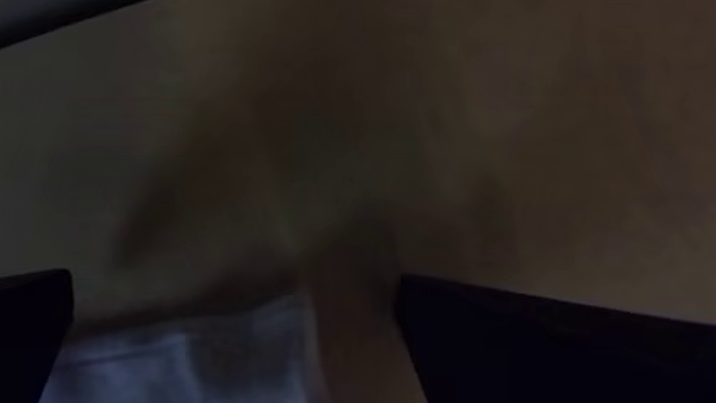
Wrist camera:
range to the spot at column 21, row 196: 4.5 inches.
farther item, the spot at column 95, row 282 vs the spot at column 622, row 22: The spot at column 622, row 22.
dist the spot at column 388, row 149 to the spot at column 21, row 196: 3.3 inches.
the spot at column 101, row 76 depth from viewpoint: 4.8 inches.
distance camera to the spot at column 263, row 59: 5.0 inches.
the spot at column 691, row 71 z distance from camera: 5.4 inches.
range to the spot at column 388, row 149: 4.9 inches.
